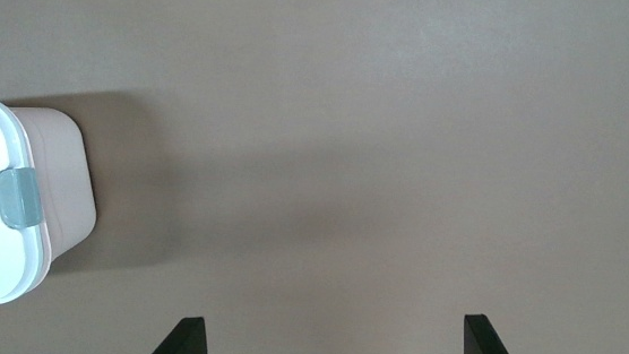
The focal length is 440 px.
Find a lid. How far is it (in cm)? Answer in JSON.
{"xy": [20, 212], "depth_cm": 47.7}
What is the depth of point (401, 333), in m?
0.663
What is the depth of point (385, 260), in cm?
64.2
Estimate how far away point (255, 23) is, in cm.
58.6
